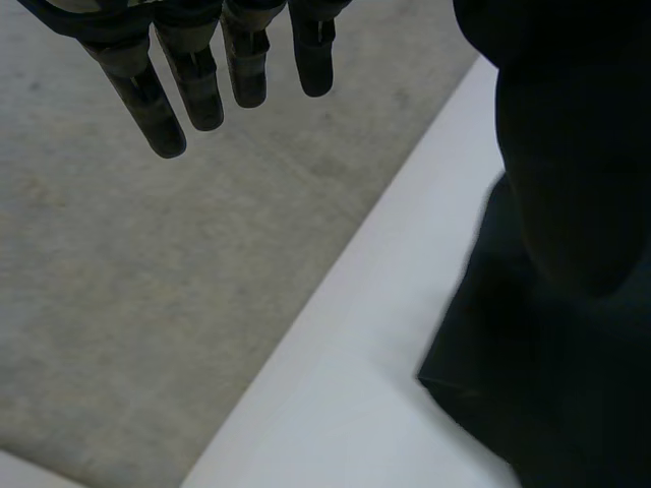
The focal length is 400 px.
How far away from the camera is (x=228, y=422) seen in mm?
616

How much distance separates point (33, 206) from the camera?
53.9 centimetres

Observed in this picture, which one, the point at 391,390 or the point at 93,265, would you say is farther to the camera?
the point at 93,265

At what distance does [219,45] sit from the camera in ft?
1.931

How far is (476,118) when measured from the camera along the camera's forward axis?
53.2 cm

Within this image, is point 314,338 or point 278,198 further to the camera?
point 278,198

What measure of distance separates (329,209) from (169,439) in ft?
1.441

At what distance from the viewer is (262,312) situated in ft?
2.096

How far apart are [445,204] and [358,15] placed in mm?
389

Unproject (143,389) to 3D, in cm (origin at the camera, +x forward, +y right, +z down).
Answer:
(59.8, -27.5, 21.5)

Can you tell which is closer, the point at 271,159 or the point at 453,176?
the point at 453,176

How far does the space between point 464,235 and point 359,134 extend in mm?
340

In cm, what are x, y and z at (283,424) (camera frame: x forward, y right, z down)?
(45.5, -4.9, 20.3)

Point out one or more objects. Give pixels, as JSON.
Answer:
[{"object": "dark cloth", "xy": [549, 337]}]

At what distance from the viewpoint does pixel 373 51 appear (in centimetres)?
65.7

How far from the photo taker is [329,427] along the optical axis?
0.374m

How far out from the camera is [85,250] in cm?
56.1

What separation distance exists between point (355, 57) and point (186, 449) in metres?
0.684
